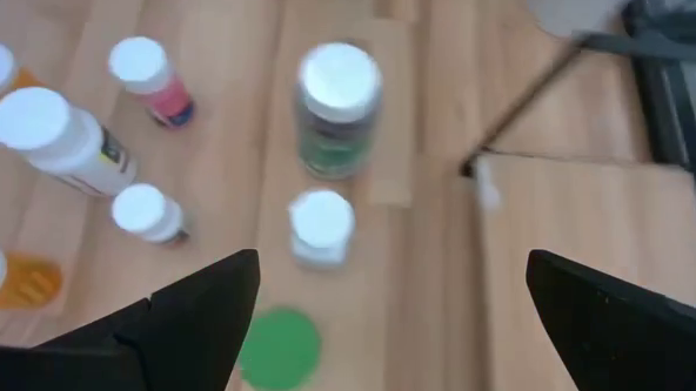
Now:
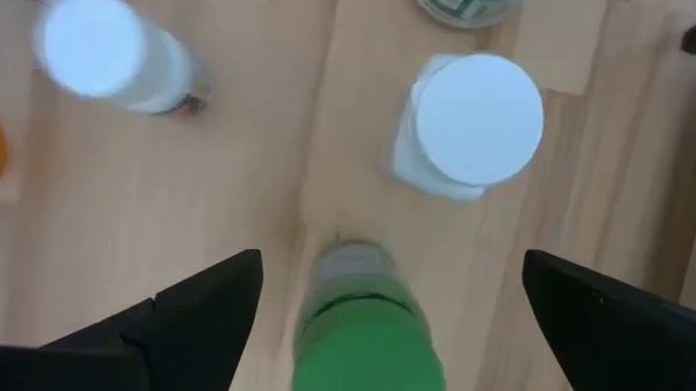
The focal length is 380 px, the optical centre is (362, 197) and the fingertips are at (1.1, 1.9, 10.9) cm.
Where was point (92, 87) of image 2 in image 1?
[135, 227]
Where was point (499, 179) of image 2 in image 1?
[336, 242]
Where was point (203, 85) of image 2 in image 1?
[189, 224]
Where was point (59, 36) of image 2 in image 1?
[122, 204]
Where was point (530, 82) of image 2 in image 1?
[343, 200]
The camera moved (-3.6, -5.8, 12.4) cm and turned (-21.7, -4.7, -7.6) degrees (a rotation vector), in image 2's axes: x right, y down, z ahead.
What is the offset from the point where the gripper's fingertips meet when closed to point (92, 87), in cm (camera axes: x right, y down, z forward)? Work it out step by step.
In image 1: (135, 227)
Lens distortion: small
Without the rotation = (135, 227) rotated by (21.7, 4.7, 7.6) degrees = (172, 52)
Disparity in x = 172 - 92 = 80 px
Pixels from centre = 172 - 362 = -190 px
Depth = (focal length * move right - pixels from centre * move ahead) / disparity = (380 * (-3.6) - (-190) * 12.4) / 80 = (-1368 - (-2356)) / 80 = 988 / 80 = 12.3 cm
Right of the camera = (x - centre x) * depth / focal length = (92 - 362) * 12.3 / 380 = -8.7 cm
Down from the camera = (y - centre y) * depth / focal length = (87 - 197) * 12.3 / 380 = -3.6 cm
Offset = (right, down, depth) - fingertips = (-8.7, -3.6, 12.3) - (1.1, 1.9, 10.9) = (-9.8, -5.5, 1.4) cm
Between the fingers? no
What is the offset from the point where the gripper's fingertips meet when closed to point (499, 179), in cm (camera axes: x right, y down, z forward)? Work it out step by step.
In image 1: (336, 242)
Lens distortion: small
Without the rotation = (336, 242) rotated by (21.7, 4.7, 7.6) degrees = (371, 94)
Disparity in x = 371 - 499 = -128 px
Pixels from centre = 371 - 362 = 9 px
Depth = (focal length * move right - pixels from centre * move ahead) / disparity = (380 * (-3.6) - 9 * 12.4) / (-128) = (-1368 - 111.6) / (-128) = -1479.6 / (-128) = 11.6 cm
Right of the camera = (x - centre x) * depth / focal length = (499 - 362) * 11.6 / 380 = 4.2 cm
Down from the camera = (y - centre y) * depth / focal length = (179 - 197) * 11.6 / 380 = -0.5 cm
Offset = (right, down, depth) - fingertips = (4.2, -0.5, 11.6) - (1.1, 1.9, 10.9) = (3.1, -2.4, 0.7) cm
Between the fingers? no
